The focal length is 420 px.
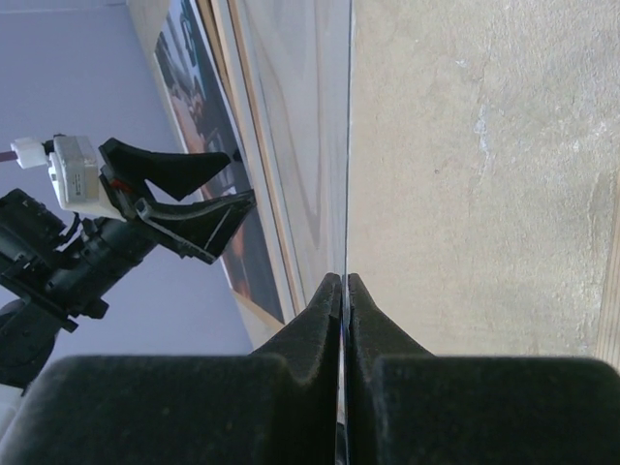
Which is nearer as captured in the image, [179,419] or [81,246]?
[179,419]

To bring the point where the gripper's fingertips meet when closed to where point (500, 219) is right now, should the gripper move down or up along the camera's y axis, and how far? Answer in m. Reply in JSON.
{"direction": "up", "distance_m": 0.023}

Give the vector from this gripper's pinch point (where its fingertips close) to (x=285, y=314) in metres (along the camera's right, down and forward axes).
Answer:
(-0.039, 0.076, 0.337)

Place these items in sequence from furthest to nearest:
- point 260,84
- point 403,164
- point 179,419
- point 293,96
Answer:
point 260,84 → point 293,96 → point 403,164 → point 179,419

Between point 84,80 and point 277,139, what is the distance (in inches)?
23.25

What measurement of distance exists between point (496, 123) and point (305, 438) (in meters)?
0.151

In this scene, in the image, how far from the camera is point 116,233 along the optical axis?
1.299 ft

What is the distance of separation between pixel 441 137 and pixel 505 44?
5.1 cm

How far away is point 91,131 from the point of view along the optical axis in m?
0.778

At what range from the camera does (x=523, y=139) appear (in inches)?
6.09

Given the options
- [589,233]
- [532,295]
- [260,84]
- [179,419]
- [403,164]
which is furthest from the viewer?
[260,84]

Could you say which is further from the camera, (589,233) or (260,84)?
(260,84)

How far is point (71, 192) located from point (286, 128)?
177mm

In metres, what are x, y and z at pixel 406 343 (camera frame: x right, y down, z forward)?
(0.020, 0.023, 0.085)

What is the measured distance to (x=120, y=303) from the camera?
758mm

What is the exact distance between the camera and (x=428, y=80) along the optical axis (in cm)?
18.9

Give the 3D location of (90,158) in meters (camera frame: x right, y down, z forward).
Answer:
(-0.173, -0.059, 0.349)

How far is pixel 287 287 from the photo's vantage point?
1.518ft

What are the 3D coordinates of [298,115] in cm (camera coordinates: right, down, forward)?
(-0.7, -8.6, 31.5)

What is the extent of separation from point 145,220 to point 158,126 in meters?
0.494

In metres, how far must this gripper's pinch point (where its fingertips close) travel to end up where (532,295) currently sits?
0.089

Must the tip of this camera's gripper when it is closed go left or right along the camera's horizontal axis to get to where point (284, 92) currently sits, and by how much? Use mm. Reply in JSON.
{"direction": "left", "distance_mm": 30}

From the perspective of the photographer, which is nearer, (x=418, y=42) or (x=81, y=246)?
(x=418, y=42)

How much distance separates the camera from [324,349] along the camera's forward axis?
82mm

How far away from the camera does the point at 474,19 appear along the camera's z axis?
0.519ft

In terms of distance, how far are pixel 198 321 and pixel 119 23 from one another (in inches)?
22.50

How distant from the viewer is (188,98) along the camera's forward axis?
1.899 feet
